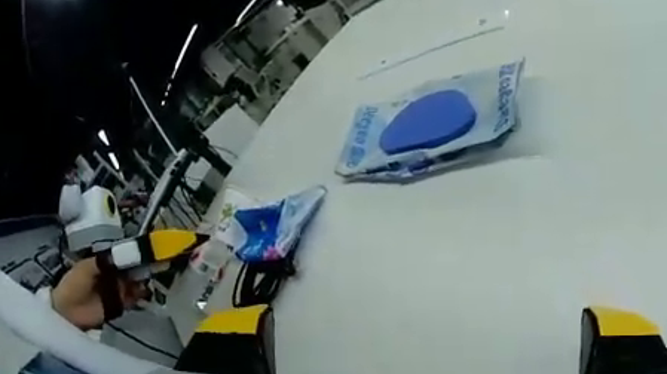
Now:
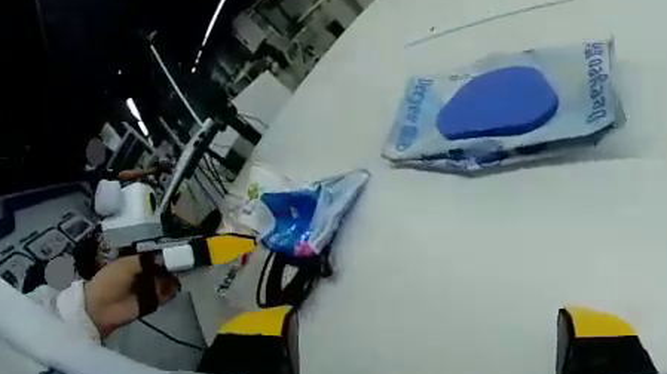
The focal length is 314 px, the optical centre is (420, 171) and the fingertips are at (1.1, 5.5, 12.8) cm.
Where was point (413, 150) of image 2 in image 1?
[361, 166]
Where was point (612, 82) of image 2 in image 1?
[516, 95]
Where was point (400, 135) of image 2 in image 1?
[350, 155]
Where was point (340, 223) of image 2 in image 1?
[302, 232]
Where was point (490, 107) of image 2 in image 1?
[423, 125]
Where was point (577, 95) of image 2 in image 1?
[489, 109]
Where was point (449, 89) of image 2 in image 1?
[391, 114]
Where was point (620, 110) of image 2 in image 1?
[517, 116]
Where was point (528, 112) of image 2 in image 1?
[450, 126]
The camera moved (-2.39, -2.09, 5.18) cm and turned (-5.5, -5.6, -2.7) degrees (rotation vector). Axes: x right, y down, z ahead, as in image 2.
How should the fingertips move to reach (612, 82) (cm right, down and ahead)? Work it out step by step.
Match in image 1: (516, 95)
Lens distortion: too large to triangulate
Depth ~ 17.4 cm
Right of the camera ~ 12.7 cm
Down from the camera ~ -5.9 cm
From the fingertips = (right, down, depth) - fingertips = (12.7, -5.9, 17.4) - (1.1, 5.5, 12.8) = (11.6, -11.4, 4.6) cm
Between the fingers? no
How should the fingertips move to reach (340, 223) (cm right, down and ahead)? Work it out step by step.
Match in image 1: (302, 232)
Lens distortion: too large to triangulate
Depth ~ 30.7 cm
Right of the camera ~ -8.0 cm
Down from the camera ~ 5.3 cm
From the fingertips = (right, down, depth) - fingertips = (-8.0, 5.3, 30.7) - (1.1, 5.5, 12.8) = (-9.1, -0.2, 17.9) cm
Between the fingers? no
